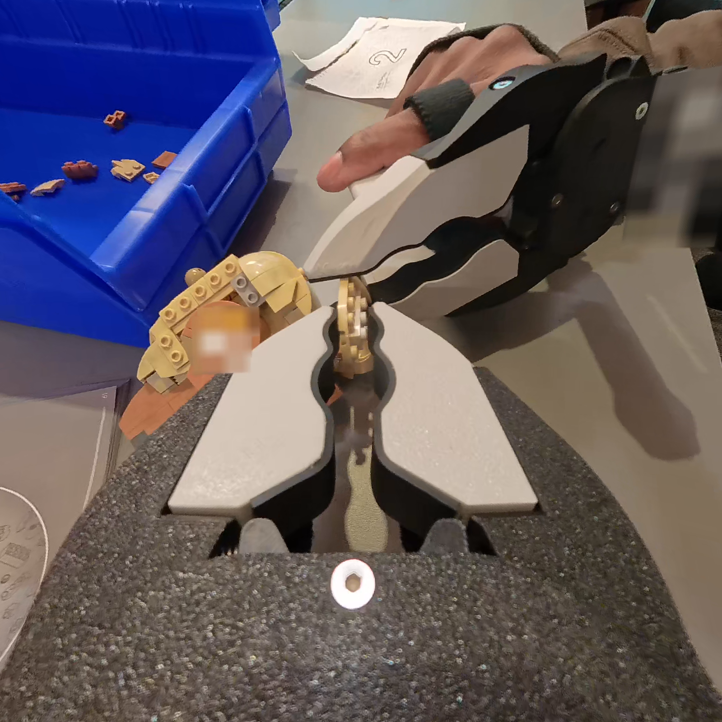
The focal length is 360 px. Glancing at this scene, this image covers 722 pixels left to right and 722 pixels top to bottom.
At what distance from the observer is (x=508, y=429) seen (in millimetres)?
79

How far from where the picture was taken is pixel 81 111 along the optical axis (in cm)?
28.4

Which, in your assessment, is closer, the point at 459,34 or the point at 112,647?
the point at 112,647

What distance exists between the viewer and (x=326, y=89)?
14.13 inches

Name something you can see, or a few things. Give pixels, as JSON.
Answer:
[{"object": "tan brick model", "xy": [223, 295]}]

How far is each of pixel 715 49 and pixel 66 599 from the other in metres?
0.355

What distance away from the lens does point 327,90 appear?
0.359 meters

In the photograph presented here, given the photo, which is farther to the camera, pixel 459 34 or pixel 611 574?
pixel 459 34

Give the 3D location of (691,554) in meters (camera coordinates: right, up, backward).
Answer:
(0.140, -0.081, -0.162)

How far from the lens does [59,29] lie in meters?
0.238

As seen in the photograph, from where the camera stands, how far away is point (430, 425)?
80 mm

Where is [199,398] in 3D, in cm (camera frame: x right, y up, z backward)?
(-3.8, -0.8, -8.7)

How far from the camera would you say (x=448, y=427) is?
8.0cm

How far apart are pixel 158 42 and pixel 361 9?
636 mm

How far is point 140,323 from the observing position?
170 mm

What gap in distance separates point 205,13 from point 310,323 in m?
0.249

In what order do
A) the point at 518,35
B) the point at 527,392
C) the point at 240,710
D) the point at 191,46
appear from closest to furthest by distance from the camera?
the point at 240,710, the point at 518,35, the point at 527,392, the point at 191,46

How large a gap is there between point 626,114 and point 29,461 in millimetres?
300
